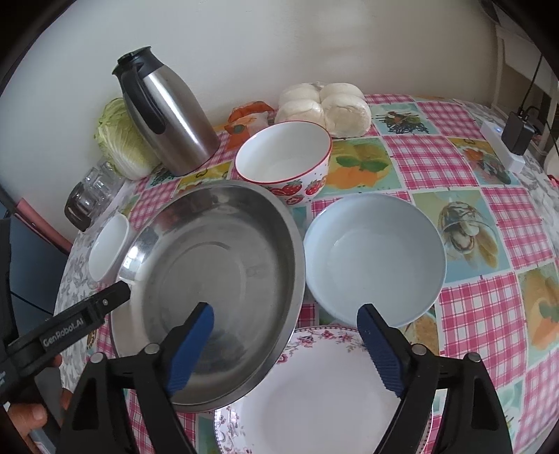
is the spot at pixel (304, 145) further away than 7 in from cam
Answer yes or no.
Yes
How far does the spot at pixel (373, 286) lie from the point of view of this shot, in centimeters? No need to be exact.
17 cm
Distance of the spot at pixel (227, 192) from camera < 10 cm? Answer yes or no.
No
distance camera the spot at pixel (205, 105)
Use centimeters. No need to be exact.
43 cm
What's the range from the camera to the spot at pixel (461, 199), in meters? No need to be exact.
0.20 m
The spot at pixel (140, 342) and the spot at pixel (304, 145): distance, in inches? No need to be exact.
12 in
